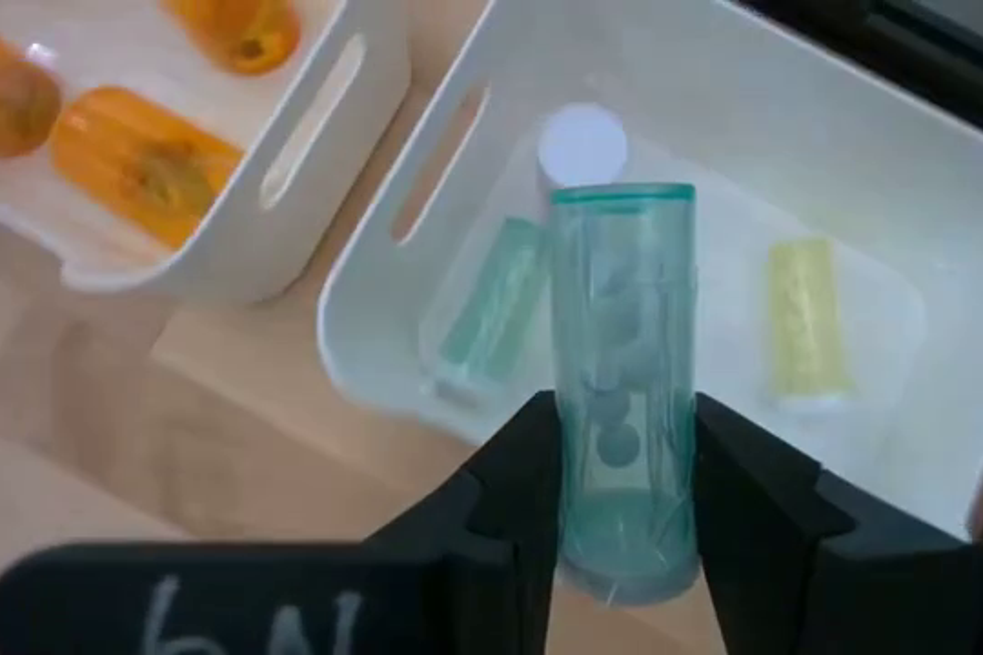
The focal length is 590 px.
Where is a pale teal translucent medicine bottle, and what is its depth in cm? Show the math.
Location: (619, 224)
Edge pixels: (621, 184), (625, 603)
Size in pixels = √((625 − 621)² + (603 − 184)²) = 419 px
Real size ≈ 6.5 cm
Distance from the camera = focal length × real size / size in pixels = 590 × 6.5 / 419 = 9.2 cm
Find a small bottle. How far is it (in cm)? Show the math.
Location: (150, 164)
Edge pixels: (109, 210), (166, 110)
Size in pixels = √((166 − 109)² + (210 − 110)²) = 115 px
Real size ≈ 3.7 cm
Distance from the camera = focal length × real size / size in pixels = 590 × 3.7 / 115 = 19.0 cm
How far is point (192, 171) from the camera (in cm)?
18.2
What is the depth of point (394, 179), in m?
0.147
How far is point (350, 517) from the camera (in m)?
0.208
